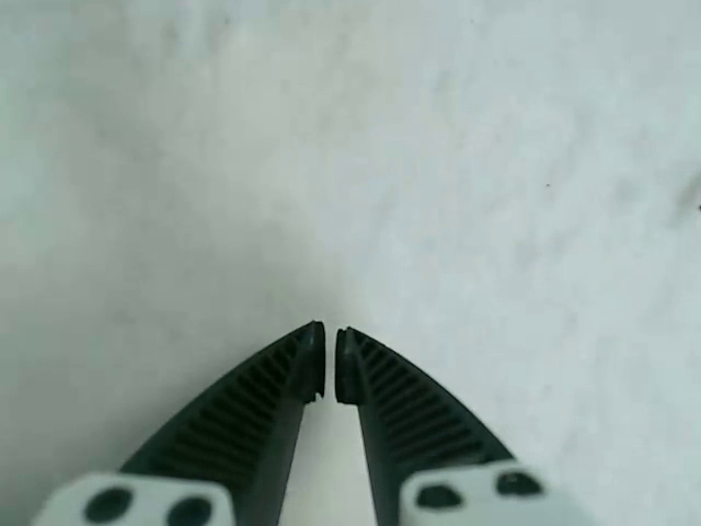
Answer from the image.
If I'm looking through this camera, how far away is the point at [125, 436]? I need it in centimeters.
13.0 centimeters.
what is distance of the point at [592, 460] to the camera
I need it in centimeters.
Estimated at 13.9 centimeters.
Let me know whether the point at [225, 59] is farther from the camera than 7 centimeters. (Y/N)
Y
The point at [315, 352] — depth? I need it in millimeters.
Somewhere near 121 millimeters.
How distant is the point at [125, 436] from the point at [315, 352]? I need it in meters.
Somewhere around 0.057 meters.
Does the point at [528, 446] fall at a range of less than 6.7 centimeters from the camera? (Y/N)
N
